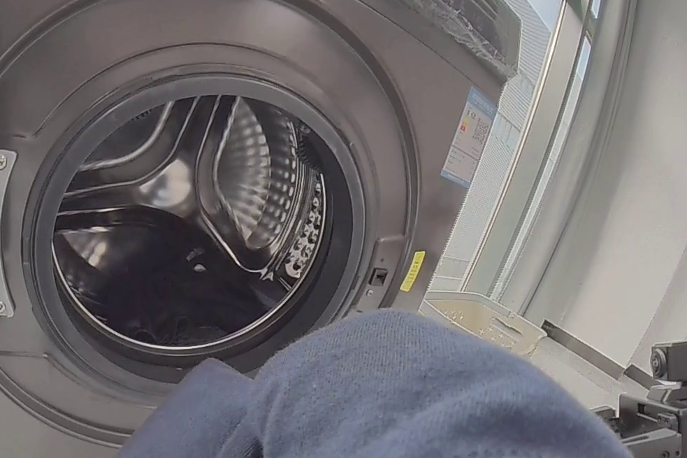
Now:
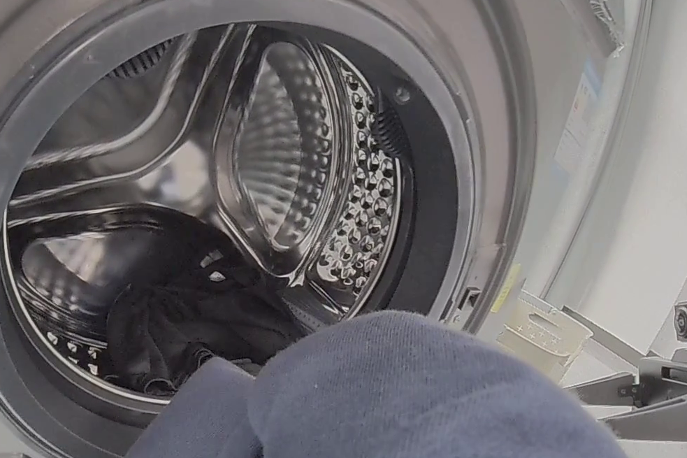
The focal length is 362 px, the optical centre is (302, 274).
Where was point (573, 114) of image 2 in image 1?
[464, 137]
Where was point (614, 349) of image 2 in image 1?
[594, 362]
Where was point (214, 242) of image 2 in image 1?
[197, 239]
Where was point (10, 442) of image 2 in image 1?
[42, 346]
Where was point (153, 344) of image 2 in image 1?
[143, 312]
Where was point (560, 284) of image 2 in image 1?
[540, 297]
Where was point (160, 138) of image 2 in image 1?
[155, 156]
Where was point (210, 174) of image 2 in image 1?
[194, 186]
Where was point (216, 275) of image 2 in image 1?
[199, 267]
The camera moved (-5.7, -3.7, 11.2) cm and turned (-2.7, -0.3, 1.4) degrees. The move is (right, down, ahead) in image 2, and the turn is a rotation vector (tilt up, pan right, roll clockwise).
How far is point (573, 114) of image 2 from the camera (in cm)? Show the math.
In image 1: (464, 137)
Lens distortion: too large to triangulate
Estimated depth ≈ 25.9 cm
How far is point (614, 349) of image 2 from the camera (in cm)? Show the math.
In image 1: (594, 362)
Lens distortion: too large to triangulate
Estimated depth ≈ 174.9 cm
